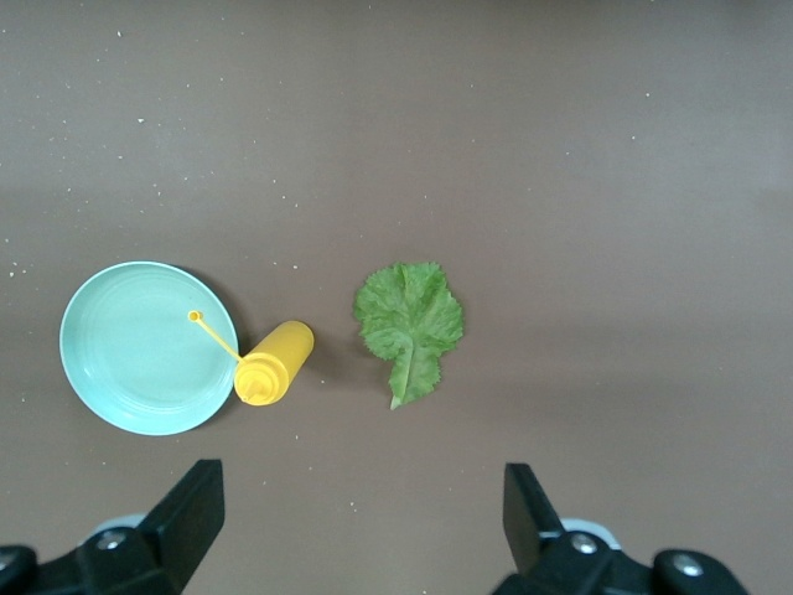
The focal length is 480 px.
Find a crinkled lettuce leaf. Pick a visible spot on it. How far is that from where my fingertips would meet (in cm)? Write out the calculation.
Where the fingertips would meet: pixel (368, 474), depth ≈ 16.4 cm
Crinkled lettuce leaf: pixel (408, 321), depth ≈ 53.6 cm
Ahead = object depth - fingertip depth = 53.6 - 16.4 = 37.2 cm
Right of the fingertips ≈ 2.0 cm
Down from the fingertips ≈ -3.5 cm
Total distance = sqrt(ahead^2 + right^2 + down^2) = sqrt(37.2^2 + 2.0^2 + (-3.5)^2) = 37.4 cm
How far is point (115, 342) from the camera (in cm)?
54.4
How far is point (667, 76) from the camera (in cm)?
50.5
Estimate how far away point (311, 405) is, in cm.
56.4
